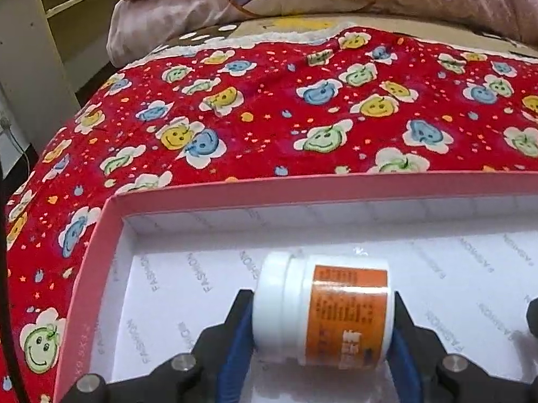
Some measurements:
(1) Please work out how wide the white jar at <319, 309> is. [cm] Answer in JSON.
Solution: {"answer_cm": 4.2}
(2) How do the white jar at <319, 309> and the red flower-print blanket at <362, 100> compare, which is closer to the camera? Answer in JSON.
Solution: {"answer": "white jar"}
